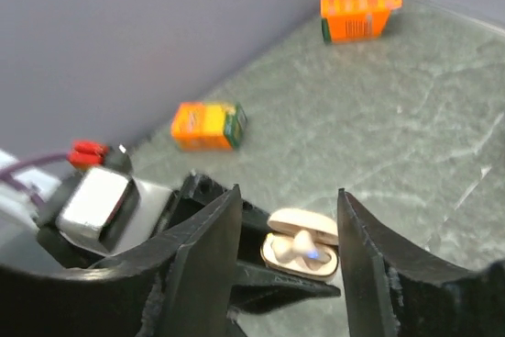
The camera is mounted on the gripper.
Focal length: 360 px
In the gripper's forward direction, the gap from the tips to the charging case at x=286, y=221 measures 3.9 cm.
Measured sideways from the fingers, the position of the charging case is 0.4 cm left.
